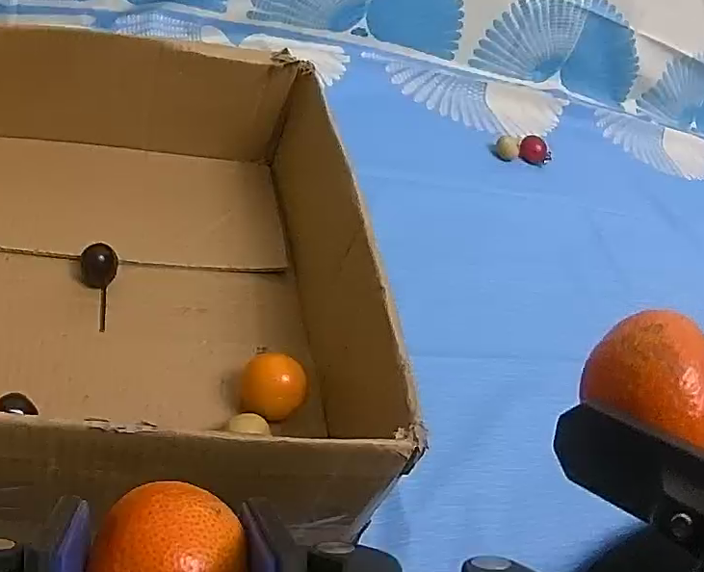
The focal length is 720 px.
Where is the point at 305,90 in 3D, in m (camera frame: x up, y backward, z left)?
(0.146, -0.524, 0.030)

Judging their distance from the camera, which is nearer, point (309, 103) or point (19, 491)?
point (19, 491)

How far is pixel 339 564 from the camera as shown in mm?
101

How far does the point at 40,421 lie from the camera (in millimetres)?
250

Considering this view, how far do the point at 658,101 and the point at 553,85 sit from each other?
20.0cm

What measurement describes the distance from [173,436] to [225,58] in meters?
0.334

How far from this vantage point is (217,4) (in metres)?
0.758

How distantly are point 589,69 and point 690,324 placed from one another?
34.94 inches

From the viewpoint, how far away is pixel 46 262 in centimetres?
44.0

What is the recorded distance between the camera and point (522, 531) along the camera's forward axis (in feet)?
1.454

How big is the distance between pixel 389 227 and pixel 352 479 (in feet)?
1.106

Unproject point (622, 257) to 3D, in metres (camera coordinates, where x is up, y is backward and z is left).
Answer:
(0.033, -0.715, -0.286)

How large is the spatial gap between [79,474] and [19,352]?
143 millimetres

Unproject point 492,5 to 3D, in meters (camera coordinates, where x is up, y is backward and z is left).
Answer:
(0.353, -0.858, -0.194)

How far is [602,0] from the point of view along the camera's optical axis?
887mm

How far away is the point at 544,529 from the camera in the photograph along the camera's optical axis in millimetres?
448

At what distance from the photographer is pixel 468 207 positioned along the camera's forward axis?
681 millimetres

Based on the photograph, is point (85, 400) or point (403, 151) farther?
point (403, 151)

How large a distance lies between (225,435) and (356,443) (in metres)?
0.057

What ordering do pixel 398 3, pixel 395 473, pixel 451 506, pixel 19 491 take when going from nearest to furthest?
pixel 19 491 < pixel 395 473 < pixel 451 506 < pixel 398 3

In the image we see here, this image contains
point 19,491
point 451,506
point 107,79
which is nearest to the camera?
point 19,491

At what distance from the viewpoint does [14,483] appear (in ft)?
0.887

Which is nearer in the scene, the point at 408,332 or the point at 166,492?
the point at 166,492
